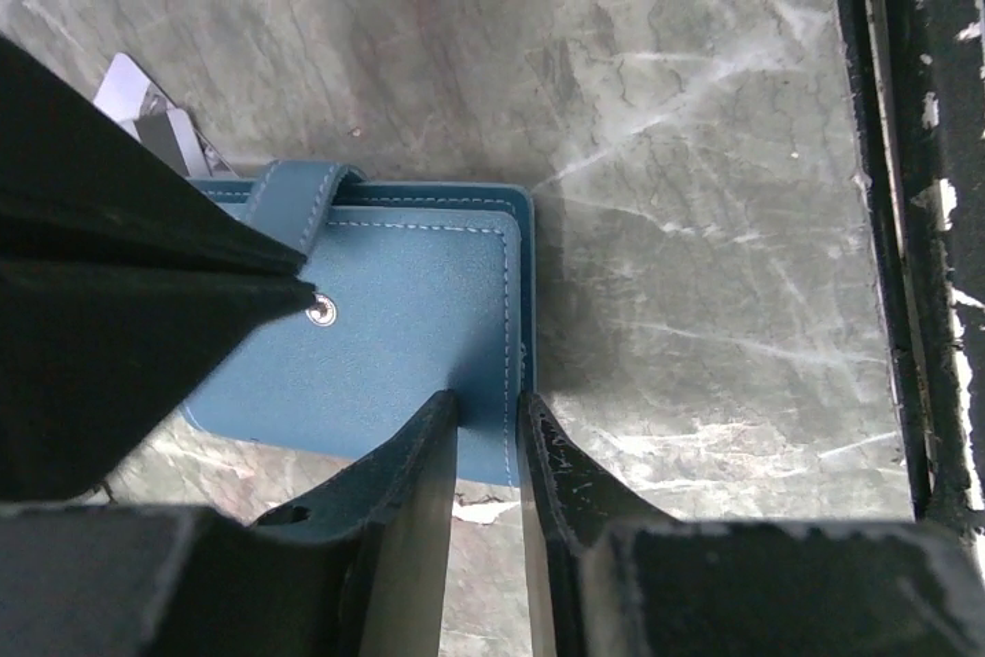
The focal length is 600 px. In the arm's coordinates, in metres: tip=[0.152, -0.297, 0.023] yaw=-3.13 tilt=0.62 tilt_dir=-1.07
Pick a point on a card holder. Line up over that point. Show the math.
Card holder: pixel (415, 329)
Going straight down, the gripper lands at: (489, 403)
Gap right in the picture ≈ -0.017 m
Gap up in the picture ≈ 0.019 m
Picture right, in the arm's axes = (cos(yaw), sin(yaw)) = (cos(-3.13), sin(-3.13)) = (-1.000, -0.012)
Picture up, in the arm's axes = (-sin(yaw), cos(yaw)) = (0.012, -1.000)
Move = gap right · picture right + gap up · picture up = -0.017 · (-1.000, -0.012) + 0.019 · (0.012, -1.000) = (0.017, -0.019) m
Target = tip + move = (0.152, -0.297) + (0.017, -0.019) = (0.169, -0.316) m
Distance to move = √(0.017² + (-0.019)²) = 0.025 m
Lined up to begin with (within 0.02 m)? 0.025 ≥ 0.02, so no
